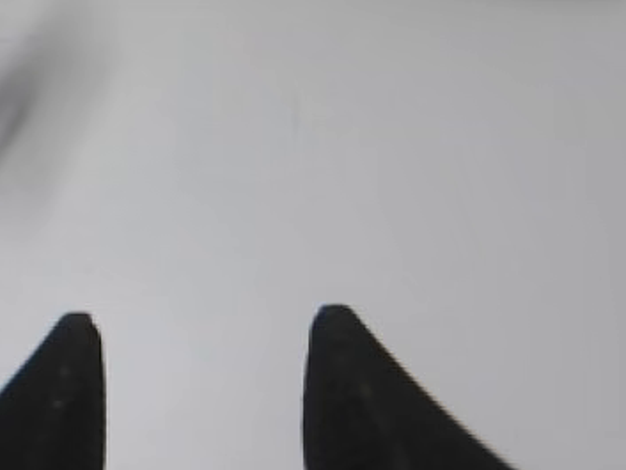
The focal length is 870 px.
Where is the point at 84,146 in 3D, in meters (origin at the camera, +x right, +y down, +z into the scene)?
(-0.111, -0.043, 0.412)

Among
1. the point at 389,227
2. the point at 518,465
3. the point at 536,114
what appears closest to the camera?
the point at 518,465

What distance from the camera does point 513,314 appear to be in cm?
37.3

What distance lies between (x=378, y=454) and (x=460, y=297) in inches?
11.61

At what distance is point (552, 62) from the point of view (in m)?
0.46

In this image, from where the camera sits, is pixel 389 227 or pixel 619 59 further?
pixel 619 59

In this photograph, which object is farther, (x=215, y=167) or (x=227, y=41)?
(x=227, y=41)

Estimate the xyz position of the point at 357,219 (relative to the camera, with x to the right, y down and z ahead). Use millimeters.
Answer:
(20, -7, 396)

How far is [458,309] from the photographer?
1.224 ft

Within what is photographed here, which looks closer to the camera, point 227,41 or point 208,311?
point 208,311

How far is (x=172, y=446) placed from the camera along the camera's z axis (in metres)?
0.33

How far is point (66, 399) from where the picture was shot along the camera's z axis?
0.298 feet

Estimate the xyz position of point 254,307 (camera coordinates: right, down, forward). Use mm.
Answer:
(-25, 31, 368)

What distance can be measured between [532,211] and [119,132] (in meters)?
0.20

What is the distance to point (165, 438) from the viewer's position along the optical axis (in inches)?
13.15

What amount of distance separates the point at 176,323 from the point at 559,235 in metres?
0.17

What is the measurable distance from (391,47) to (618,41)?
11.5cm

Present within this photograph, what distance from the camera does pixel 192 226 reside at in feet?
1.28

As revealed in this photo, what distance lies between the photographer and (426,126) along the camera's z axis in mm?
429

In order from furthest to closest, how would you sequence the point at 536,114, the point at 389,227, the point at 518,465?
the point at 536,114 → the point at 389,227 → the point at 518,465

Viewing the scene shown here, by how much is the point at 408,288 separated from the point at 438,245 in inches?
1.04

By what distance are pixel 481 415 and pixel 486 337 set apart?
0.112 ft

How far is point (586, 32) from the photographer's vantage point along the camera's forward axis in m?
0.47
